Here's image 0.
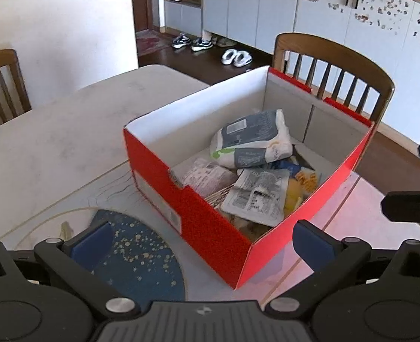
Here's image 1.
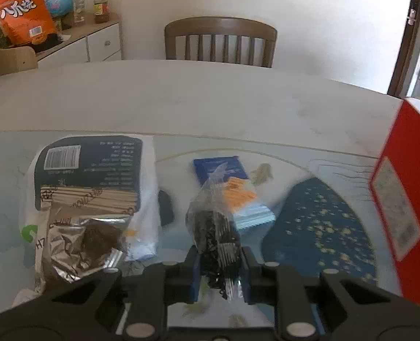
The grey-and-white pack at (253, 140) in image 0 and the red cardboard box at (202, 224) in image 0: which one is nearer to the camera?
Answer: the red cardboard box
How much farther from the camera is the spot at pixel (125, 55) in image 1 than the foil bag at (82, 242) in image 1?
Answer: 1021 mm
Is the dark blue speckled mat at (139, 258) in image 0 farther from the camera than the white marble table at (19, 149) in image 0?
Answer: no
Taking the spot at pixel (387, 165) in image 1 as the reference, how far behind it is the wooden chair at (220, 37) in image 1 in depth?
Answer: 816 mm
